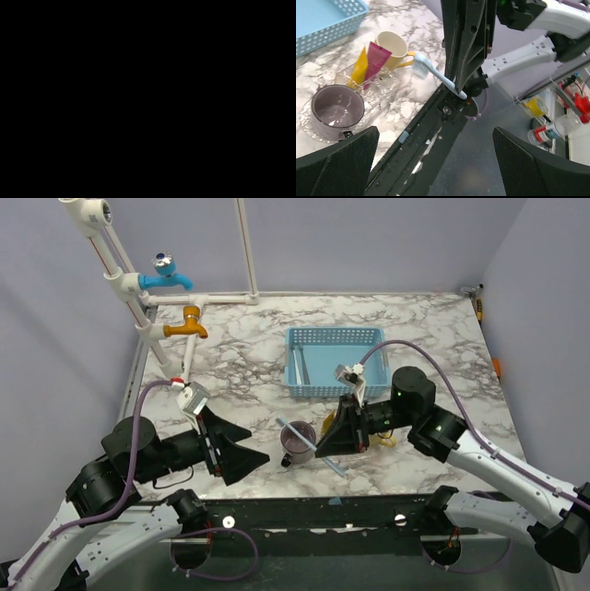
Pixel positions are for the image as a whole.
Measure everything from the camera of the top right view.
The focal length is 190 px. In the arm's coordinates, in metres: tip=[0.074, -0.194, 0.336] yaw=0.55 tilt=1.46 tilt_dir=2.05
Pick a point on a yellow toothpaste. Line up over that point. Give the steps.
Yellow toothpaste: pixel (361, 66)
Going straight down, the gripper lands at: (352, 188)
Error right in the picture ≈ -0.057 m (as if seen from straight overhead; perspective puts the point's pixel right of the landing spot)
Error up in the picture ≈ 0.194 m
Picture right, in the arm's axes = (cos(yaw), sin(yaw)) = (cos(0.55), sin(0.55)) = (0.853, 0.523)
Picture up, in the arm's axes = (-sin(yaw), cos(yaw)) = (-0.523, 0.853)
Move = error right × picture right + error up × picture up = -0.057 × (0.853, 0.523) + 0.194 × (-0.523, 0.853) = (-0.150, 0.136) m
New position = tip + move = (0.074, -0.194) + (-0.150, 0.136) = (-0.076, -0.058) m
Length of the move = √((-0.150)² + 0.136²) = 0.202 m
Lined up to begin with (within 0.02 m)? 0.202 ≥ 0.02, so no
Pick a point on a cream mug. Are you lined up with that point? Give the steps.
Cream mug: pixel (394, 47)
Going straight down, the gripper lands at: (352, 188)
Error right in the picture ≈ 0.008 m
Error up in the picture ≈ 0.344 m
Picture right, in the arm's axes = (cos(yaw), sin(yaw)) = (cos(0.55), sin(0.55)) = (0.853, 0.523)
Picture up, in the arm's axes = (-sin(yaw), cos(yaw)) = (-0.523, 0.853)
Move = error right × picture right + error up × picture up = 0.008 × (0.853, 0.523) + 0.344 × (-0.523, 0.853) = (-0.173, 0.298) m
New position = tip + move = (0.074, -0.194) + (-0.173, 0.298) = (-0.099, 0.104) m
Length of the move = √((-0.173)² + 0.298²) = 0.345 m
Lined up (within 0.02 m)? 0.345 ≥ 0.02, so no
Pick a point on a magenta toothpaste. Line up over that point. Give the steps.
Magenta toothpaste: pixel (377, 60)
Going straight down, the gripper lands at: (352, 188)
Error right in the picture ≈ -0.031 m (as if seen from straight overhead; perspective puts the point's pixel right of the landing spot)
Error up in the picture ≈ 0.231 m
Picture right, in the arm's axes = (cos(yaw), sin(yaw)) = (cos(0.55), sin(0.55)) = (0.853, 0.523)
Picture up, in the arm's axes = (-sin(yaw), cos(yaw)) = (-0.523, 0.853)
Move = error right × picture right + error up × picture up = -0.031 × (0.853, 0.523) + 0.231 × (-0.523, 0.853) = (-0.147, 0.181) m
New position = tip + move = (0.074, -0.194) + (-0.147, 0.181) = (-0.073, -0.013) m
Length of the move = √((-0.147)² + 0.181²) = 0.233 m
Lined up to begin with (within 0.02 m)? 0.233 ≥ 0.02, so no
